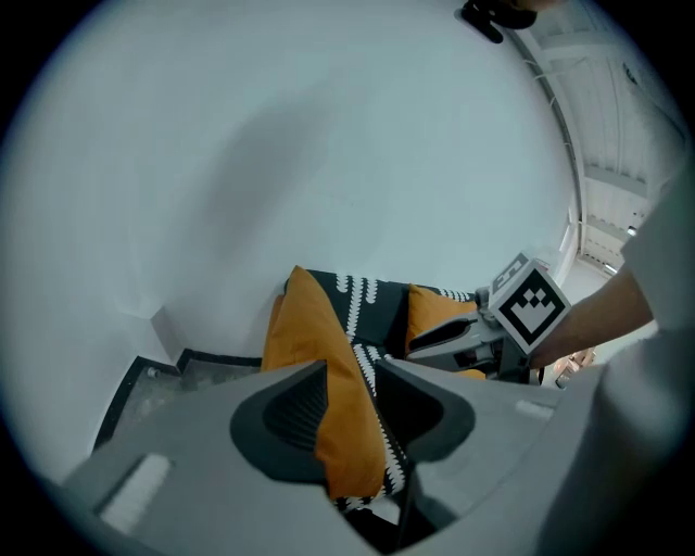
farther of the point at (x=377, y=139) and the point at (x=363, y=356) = point at (x=363, y=356)
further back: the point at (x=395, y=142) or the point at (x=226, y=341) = point at (x=226, y=341)
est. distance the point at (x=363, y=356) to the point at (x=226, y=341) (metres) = 0.66
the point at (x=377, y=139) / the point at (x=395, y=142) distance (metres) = 0.07
